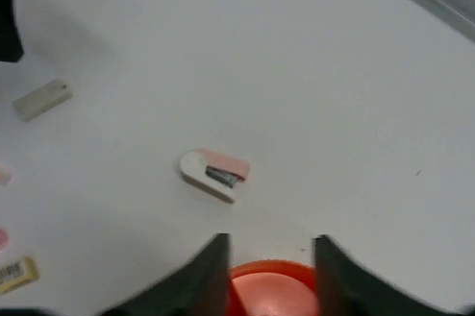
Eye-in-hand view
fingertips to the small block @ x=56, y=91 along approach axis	10.0 in
